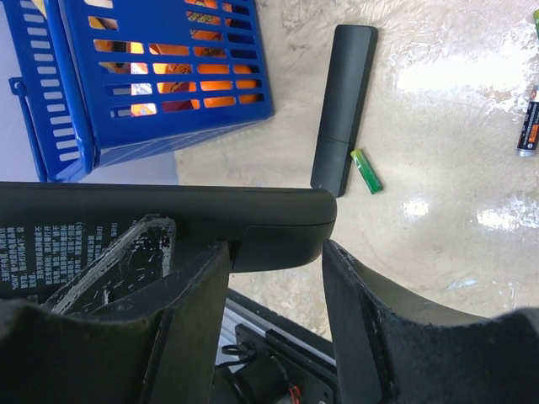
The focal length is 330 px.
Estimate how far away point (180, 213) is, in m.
0.132
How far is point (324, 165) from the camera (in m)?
0.321
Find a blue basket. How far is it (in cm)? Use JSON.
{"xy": [82, 128], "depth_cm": 21.9}
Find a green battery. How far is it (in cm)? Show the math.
Position in the image: (367, 172)
Opposite edges: (355, 150), (378, 191)
Span in pixels = √((378 - 355)² + (191 - 150)²) = 47 px
Physical span ≈ 4.2 cm
Distance from the camera = focal length × physical span / span in pixels = 330 × 4.2 / 47 = 29.5 cm
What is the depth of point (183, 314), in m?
0.082
